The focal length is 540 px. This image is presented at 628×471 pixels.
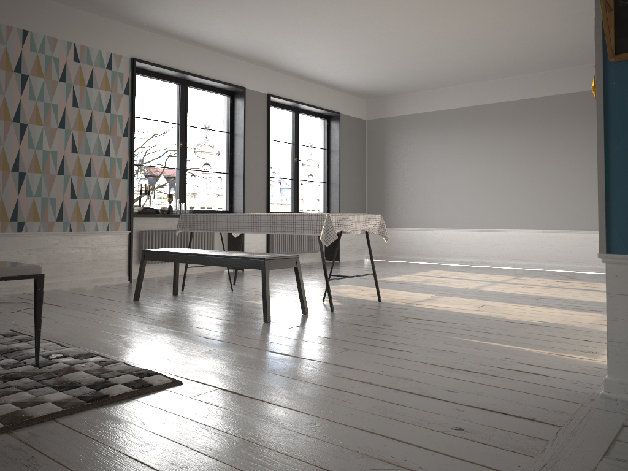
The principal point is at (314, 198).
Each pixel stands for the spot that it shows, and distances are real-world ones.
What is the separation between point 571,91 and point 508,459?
750cm

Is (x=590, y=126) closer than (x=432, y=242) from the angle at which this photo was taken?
Yes

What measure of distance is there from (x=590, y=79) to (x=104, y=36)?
660cm

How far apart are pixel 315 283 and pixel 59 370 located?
154 inches

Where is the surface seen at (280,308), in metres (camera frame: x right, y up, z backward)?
(-0.28, -0.91, -4.47)

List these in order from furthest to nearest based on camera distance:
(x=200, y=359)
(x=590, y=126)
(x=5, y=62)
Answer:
(x=590, y=126), (x=5, y=62), (x=200, y=359)

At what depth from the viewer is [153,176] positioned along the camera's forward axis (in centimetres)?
4273

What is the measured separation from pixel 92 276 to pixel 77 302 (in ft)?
4.07

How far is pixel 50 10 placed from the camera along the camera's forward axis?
5.64m

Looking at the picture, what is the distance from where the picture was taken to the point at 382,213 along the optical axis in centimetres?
997

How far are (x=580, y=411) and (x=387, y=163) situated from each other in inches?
316

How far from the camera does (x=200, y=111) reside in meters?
46.5

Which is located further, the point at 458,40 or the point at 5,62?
the point at 458,40

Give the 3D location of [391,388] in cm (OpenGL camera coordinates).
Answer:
(34, -83, -236)

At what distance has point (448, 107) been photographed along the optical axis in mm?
9227

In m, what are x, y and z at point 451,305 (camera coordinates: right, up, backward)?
(1.18, -0.92, -4.66)

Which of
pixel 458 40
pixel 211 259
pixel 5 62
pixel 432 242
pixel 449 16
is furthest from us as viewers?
pixel 432 242

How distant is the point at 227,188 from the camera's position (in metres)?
7.81

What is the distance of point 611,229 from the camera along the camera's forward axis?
2280 mm

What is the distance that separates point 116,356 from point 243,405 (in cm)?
108

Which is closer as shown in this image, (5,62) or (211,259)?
(211,259)

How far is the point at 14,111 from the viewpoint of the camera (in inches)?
210

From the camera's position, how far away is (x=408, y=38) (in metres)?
6.79
